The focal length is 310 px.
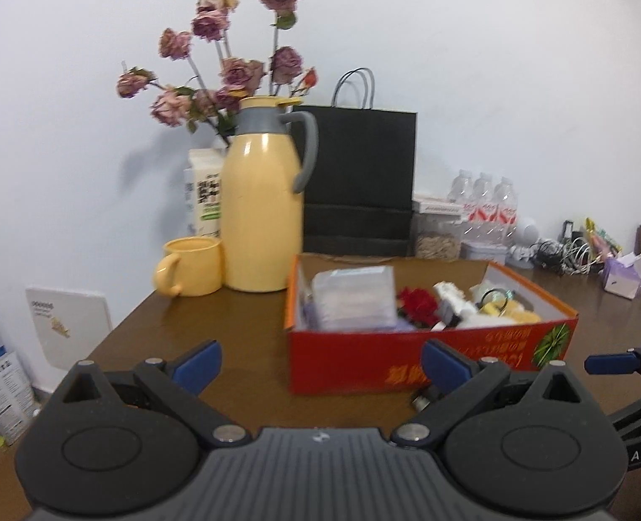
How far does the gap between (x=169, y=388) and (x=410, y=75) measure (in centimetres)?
79.2

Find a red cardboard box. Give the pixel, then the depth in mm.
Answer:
[359, 358], 256 mm

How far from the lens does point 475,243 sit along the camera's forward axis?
2.159 feet

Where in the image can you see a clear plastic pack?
(353, 295)

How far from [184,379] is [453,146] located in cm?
77.6

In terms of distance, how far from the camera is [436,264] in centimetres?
47.8

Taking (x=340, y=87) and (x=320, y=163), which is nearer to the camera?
(x=320, y=163)

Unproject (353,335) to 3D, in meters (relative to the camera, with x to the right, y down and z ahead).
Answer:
(0.027, 0.061, 0.249)

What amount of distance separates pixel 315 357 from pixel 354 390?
0.178 feet

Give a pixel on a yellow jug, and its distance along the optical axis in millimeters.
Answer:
(263, 215), 470 millimeters

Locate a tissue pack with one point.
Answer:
[624,274]

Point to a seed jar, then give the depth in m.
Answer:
(437,240), 0.623 m

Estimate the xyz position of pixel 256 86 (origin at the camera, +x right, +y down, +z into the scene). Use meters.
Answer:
(-0.112, -0.305, 0.482)

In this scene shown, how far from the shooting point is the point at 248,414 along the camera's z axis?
0.242 meters

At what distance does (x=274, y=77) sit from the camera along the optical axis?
0.487 meters

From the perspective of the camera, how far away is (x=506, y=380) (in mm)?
80

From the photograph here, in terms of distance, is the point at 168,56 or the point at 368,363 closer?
the point at 368,363

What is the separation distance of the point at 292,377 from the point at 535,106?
92.2cm

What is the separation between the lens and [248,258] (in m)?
0.485

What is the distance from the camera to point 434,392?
10.14 inches

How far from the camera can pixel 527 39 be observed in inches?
23.29

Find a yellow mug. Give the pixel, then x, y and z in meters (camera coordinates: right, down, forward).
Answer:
(192, 267), at (-0.199, 0.011, 0.458)
